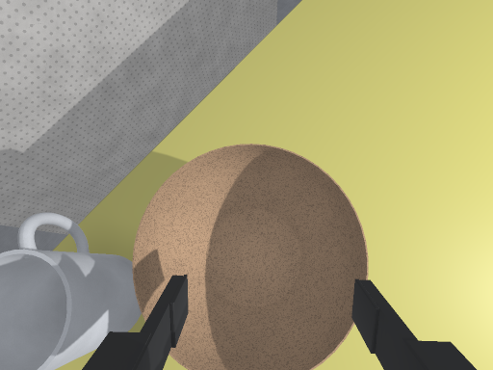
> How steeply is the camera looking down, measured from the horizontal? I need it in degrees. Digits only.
74
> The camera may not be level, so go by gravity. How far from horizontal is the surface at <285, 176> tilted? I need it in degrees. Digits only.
68
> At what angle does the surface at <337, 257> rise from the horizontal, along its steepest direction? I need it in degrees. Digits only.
65
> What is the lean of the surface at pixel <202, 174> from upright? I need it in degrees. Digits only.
14
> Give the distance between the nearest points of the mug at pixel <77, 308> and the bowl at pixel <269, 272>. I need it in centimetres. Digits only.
2.9
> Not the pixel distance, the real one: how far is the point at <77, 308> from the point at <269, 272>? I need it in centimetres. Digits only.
16.2
